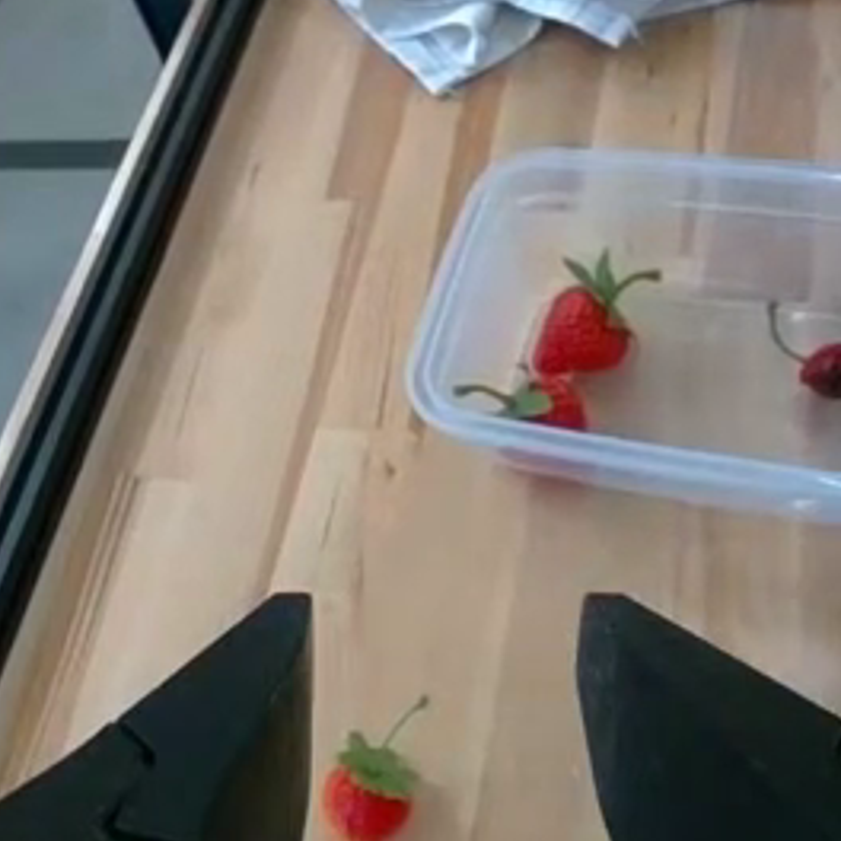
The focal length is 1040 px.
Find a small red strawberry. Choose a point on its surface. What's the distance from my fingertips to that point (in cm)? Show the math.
Where the fingertips would meet: at (466, 649), depth ~ 11.0 cm
Small red strawberry: at (367, 794), depth ~ 31.5 cm
Forward = object depth - fingertip depth = 31.5 - 11.0 = 20.5 cm
Right of the fingertips ~ -1.1 cm
Down from the fingertips ~ 8.0 cm
Total distance = sqrt(forward**2 + right**2 + down**2) = sqrt(20.5**2 + (-1.1)**2 + 8.0**2) = 22.0 cm
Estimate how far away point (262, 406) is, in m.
0.413
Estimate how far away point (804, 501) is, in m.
0.321
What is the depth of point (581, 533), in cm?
35.4
